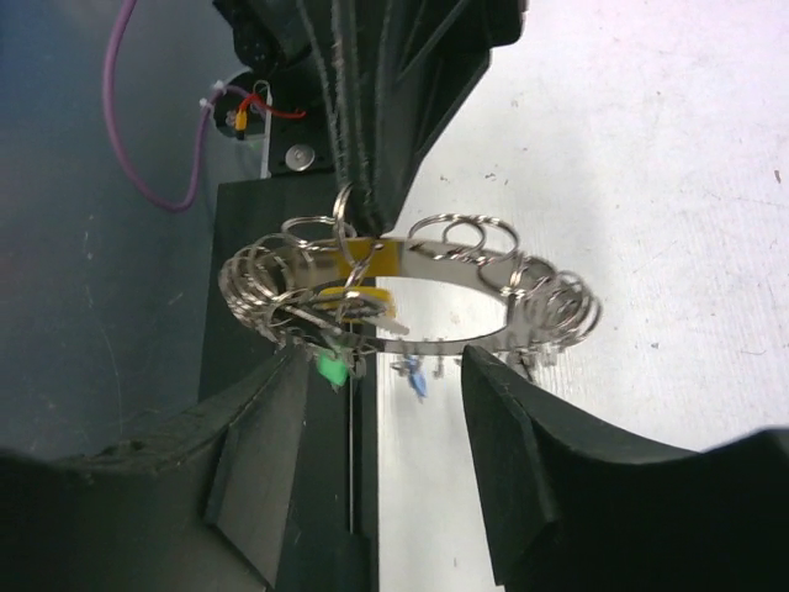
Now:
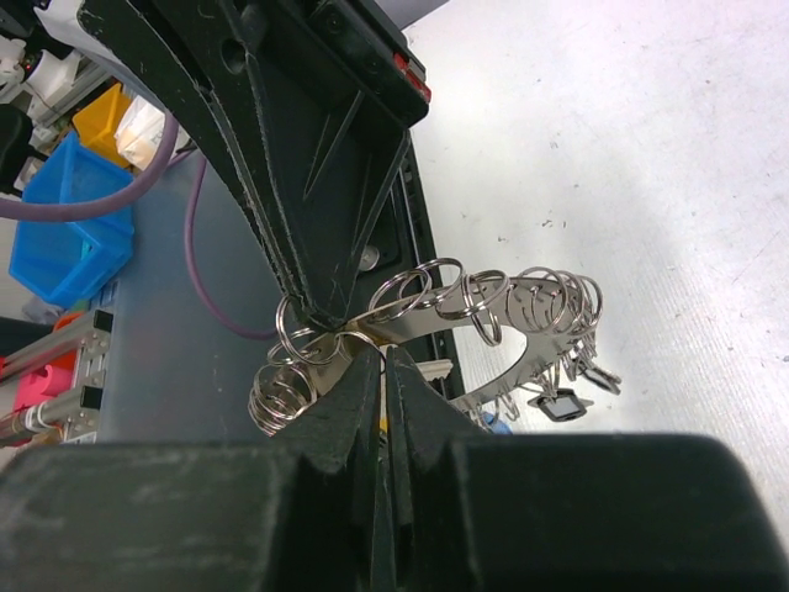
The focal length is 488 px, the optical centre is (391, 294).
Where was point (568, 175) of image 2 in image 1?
[521, 137]
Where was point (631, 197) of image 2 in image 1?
[570, 176]
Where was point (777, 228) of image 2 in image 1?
[675, 238]
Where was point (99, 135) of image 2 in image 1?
out of view
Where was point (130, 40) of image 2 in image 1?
moved
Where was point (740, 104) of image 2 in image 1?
[677, 122]
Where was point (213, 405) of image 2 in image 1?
[81, 272]
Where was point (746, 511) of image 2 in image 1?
on the gripper
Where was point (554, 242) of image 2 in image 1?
[492, 196]
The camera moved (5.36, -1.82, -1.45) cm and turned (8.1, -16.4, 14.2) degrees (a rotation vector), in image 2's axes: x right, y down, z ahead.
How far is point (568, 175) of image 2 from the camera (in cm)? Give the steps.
Match in image 1: (521, 137)
Lens distortion: small
With the camera's turn undone = (521, 137) rotated by (-8.1, 16.4, -14.2) degrees = (637, 150)
Disparity in x = 637 - 568 = 69 px
Pixels from centre = 637 - 391 = 246 px
Depth = (focal length * move right - pixels from centre * move ahead) / disparity = (488 * 5.36 - 246 * (-1.45)) / 69 = (2615.68 - (-356.7)) / 69 = 2972.38 / 69 = 43.1 cm
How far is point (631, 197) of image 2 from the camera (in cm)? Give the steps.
Match in image 1: (570, 176)
Lens distortion: small
With the camera's turn undone = (570, 176) rotated by (-8.1, 16.4, -14.2) degrees = (709, 171)
Disparity in x = 709 - 631 = 78 px
Pixels from centre = 709 - 391 = 318 px
Depth = (focal length * move right - pixels from centre * move ahead) / disparity = (488 * 5.36 - 318 * (-1.45)) / 78 = (2615.68 - (-461.1)) / 78 = 3076.78 / 78 = 39.4 cm
